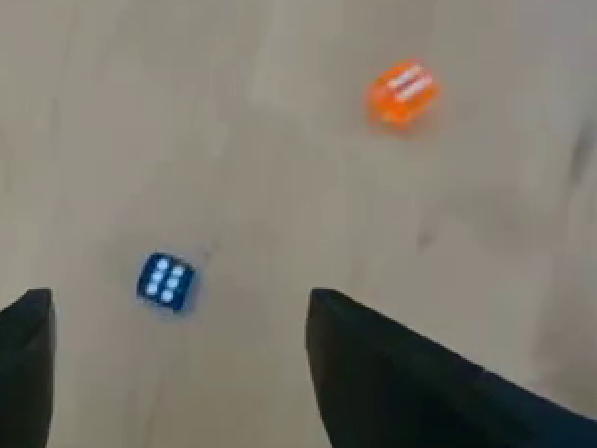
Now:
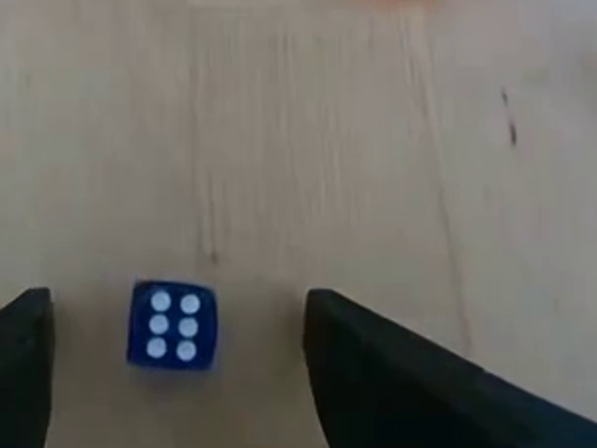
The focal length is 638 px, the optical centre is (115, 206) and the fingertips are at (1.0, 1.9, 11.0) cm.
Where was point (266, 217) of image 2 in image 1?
[247, 240]
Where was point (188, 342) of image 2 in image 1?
[169, 290]
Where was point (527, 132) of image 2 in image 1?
[433, 240]
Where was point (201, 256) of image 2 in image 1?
[200, 251]
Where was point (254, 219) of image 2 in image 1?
[240, 239]
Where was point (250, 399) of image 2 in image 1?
[210, 338]
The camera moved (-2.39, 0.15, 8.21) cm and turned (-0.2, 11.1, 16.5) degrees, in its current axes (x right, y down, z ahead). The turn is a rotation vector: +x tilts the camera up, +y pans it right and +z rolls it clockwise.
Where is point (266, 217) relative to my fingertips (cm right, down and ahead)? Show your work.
Match in image 1: (247, 240)
Lens distortion: small
Without the rotation = (247, 240) rotated by (0.2, -11.1, -16.5) degrees = (127, 217)
Shift in x = 127 - 266 = -139 px
Pixels from centre = 127 - 115 = 12 px
Depth = (focal length * move right - pixels from centre * move ahead) / shift = (638 * (-2.39) - 12 * 8.21) / (-139) = (-1524.82 - 98.52) / (-139) = -1623.34 / (-139) = 11.7 cm
Right of the camera = (x - centre x) * depth / focal length = (266 - 115) * 11.7 / 638 = 2.8 cm
Down from the camera = (y - centre y) * depth / focal length = (217 - 206) * 11.7 / 638 = 0.2 cm
Offset = (right, down, depth) - fingertips = (2.8, 0.2, 11.7) - (1.0, 1.9, 11.0) = (1.8, -1.7, 0.7) cm
Is that point where the fingertips would close? maybe
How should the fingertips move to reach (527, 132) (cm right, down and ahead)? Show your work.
Match in image 1: (433, 240)
Lens distortion: small
Without the rotation = (433, 240) rotated by (0.2, -11.1, -16.5) degrees = (289, 167)
Shift in x = 289 - 527 = -238 px
Pixels from centre = 289 - 115 = 174 px
Depth = (focal length * move right - pixels from centre * move ahead) / shift = (638 * (-2.39) - 174 * 8.21) / (-238) = (-1524.82 - 1428.54) / (-238) = -2953.36 / (-238) = 12.4 cm
Right of the camera = (x - centre x) * depth / focal length = (527 - 115) * 12.4 / 638 = 8.0 cm
Down from the camera = (y - centre y) * depth / focal length = (132 - 206) * 12.4 / 638 = -1.4 cm
Offset = (right, down, depth) - fingertips = (8.0, -1.4, 12.4) - (1.0, 1.9, 11.0) = (7.0, -3.3, 1.4) cm
Is that point where the fingertips would close? no
